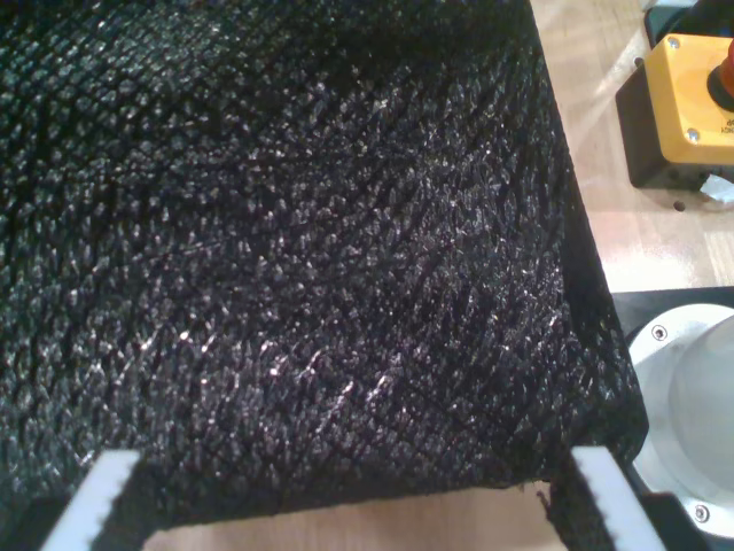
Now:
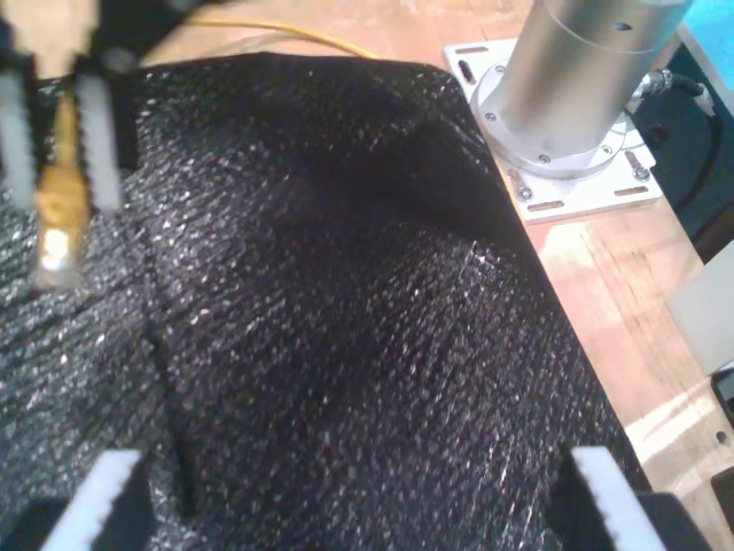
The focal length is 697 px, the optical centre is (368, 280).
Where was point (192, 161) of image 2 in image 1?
out of view
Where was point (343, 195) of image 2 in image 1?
out of view
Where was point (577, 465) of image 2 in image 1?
on the gripper
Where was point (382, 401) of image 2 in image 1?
out of view
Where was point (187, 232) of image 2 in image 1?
out of view
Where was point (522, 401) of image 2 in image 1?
out of view
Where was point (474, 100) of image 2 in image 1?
out of view
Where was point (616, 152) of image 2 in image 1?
out of view
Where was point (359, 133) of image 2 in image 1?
out of view
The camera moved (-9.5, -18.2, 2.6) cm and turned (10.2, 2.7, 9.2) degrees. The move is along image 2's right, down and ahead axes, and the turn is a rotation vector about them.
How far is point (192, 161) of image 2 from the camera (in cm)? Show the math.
Same point in image 1: out of view, so can't triangulate
Depth by eye ~ 40.9 cm
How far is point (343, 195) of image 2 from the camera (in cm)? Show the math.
Same point in image 1: out of view, so can't triangulate
Depth by eye ~ 41.5 cm
